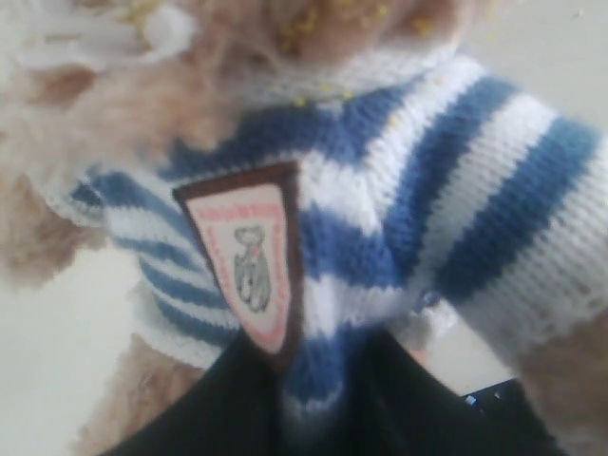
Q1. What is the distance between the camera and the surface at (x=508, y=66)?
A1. ~0.227 meters

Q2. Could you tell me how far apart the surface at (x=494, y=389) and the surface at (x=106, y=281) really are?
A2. ~0.254 meters

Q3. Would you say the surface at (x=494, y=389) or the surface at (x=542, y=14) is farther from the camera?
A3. the surface at (x=494, y=389)

